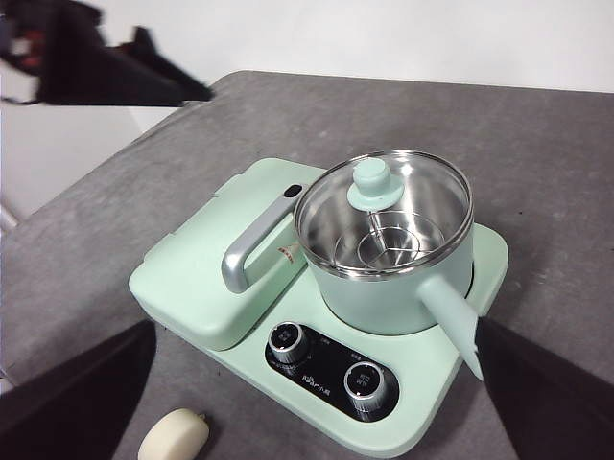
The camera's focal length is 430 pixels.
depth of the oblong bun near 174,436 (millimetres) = 391
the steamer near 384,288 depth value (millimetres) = 341
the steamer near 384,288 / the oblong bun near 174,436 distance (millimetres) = 234
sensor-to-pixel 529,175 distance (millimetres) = 561
